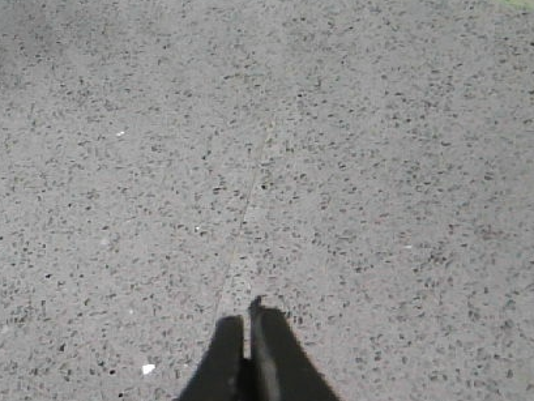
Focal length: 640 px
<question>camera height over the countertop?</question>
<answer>22.6 centimeters</answer>
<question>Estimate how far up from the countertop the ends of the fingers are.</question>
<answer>11.7 centimeters</answer>
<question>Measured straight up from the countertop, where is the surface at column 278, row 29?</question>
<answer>0.0 centimeters</answer>
